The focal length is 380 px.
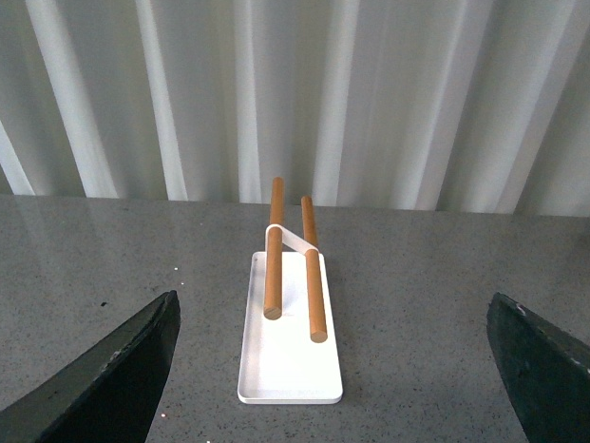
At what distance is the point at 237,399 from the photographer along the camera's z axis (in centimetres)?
37.4

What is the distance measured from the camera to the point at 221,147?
2.339 ft

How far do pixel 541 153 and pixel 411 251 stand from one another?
346 mm

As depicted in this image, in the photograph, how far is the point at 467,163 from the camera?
28.91 inches

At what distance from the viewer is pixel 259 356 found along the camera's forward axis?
1.374 feet

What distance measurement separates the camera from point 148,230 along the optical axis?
63.7 cm

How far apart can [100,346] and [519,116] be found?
723 millimetres

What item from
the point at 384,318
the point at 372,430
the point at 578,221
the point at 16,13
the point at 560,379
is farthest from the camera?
the point at 578,221

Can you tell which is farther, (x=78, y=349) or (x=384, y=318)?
(x=384, y=318)

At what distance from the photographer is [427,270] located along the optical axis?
576 mm

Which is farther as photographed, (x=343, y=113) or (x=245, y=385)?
(x=343, y=113)

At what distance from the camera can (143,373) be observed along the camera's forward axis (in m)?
0.080

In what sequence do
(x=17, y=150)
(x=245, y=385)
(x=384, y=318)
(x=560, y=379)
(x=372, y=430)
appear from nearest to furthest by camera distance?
(x=560, y=379) → (x=372, y=430) → (x=245, y=385) → (x=384, y=318) → (x=17, y=150)

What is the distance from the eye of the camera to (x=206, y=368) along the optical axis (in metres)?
0.405

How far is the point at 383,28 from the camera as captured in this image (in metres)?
0.581

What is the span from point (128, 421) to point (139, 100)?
686 millimetres

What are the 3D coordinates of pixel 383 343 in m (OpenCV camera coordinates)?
(0.104, 0.144, 0.445)

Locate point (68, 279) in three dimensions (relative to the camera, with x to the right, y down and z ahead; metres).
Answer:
(-0.315, 0.080, 0.524)

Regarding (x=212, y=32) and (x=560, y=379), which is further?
(x=212, y=32)

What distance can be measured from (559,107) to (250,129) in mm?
549

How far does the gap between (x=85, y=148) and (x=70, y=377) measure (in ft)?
2.322

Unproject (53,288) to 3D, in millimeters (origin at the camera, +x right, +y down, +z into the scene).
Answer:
(-325, 90, 505)

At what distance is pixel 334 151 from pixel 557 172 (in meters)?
0.443
